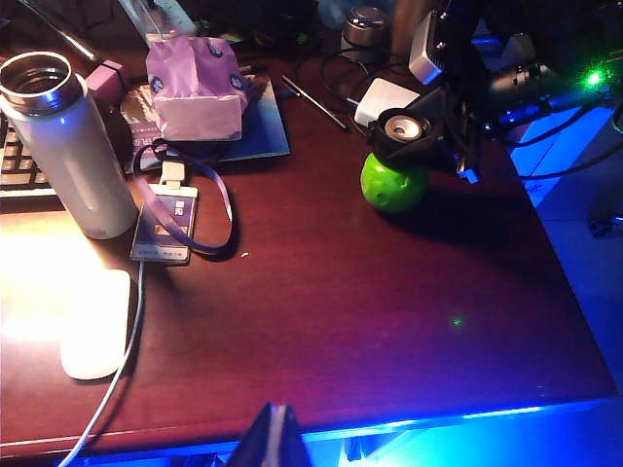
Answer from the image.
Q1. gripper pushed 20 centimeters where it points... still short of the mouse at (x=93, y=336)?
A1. yes

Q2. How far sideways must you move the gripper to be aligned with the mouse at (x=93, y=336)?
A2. From here, 21.3 centimeters to the left.

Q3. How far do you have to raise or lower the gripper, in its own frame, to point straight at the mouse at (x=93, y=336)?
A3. Move the gripper 21.6 centimeters down.

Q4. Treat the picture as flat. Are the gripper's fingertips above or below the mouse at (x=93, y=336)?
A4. In the picture, the gripper's fingertips are below the mouse at (x=93, y=336).

